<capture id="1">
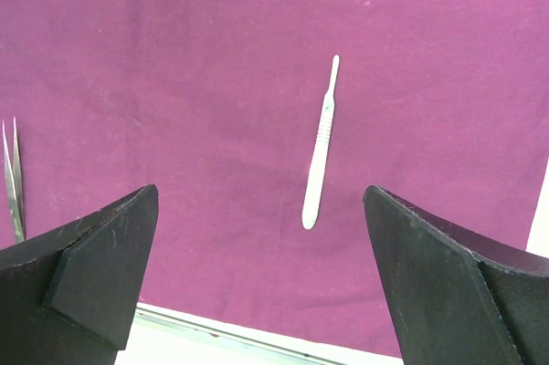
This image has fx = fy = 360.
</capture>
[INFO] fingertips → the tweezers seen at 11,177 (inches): 12.0
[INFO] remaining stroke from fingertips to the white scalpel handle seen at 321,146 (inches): 3.9
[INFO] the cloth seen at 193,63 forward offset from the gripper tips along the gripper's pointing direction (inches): 6.1
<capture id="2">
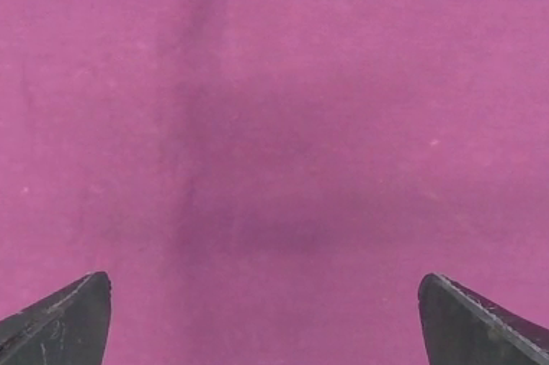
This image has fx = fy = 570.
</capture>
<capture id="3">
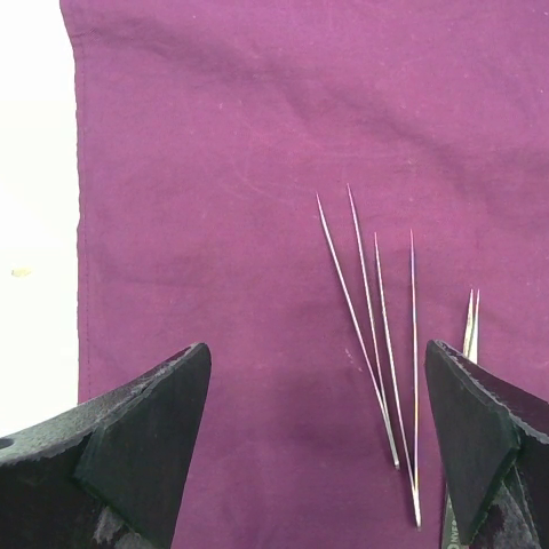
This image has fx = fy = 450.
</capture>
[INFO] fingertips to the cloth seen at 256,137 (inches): 4.9
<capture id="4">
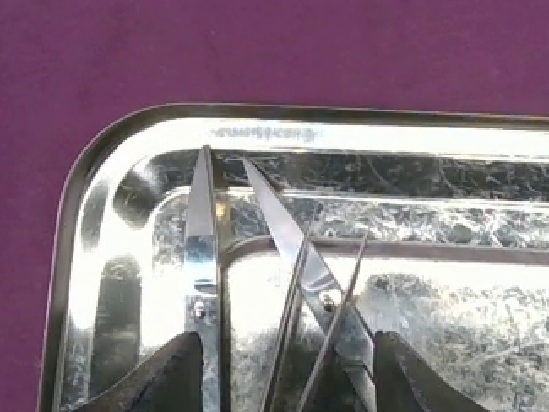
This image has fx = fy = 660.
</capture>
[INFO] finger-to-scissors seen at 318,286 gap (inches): 1.6
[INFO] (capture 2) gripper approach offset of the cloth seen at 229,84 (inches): 3.8
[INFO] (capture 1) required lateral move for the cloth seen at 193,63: left
